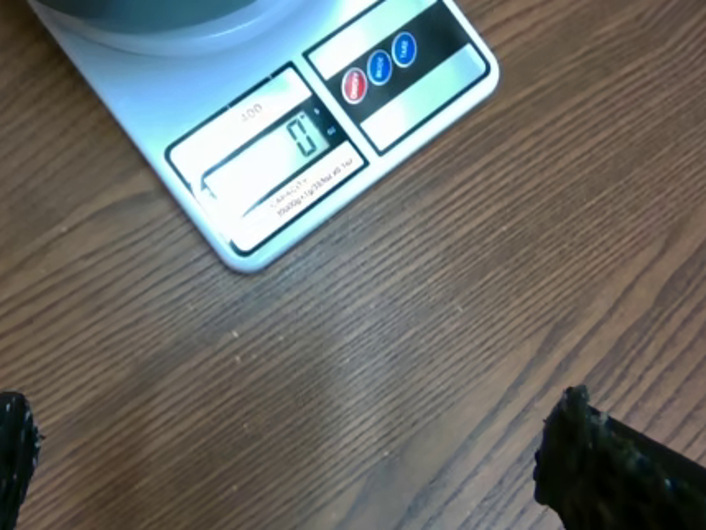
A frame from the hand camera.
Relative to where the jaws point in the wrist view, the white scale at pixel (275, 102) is 2.3 centimeters up.
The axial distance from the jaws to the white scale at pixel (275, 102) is 15.6 centimeters.
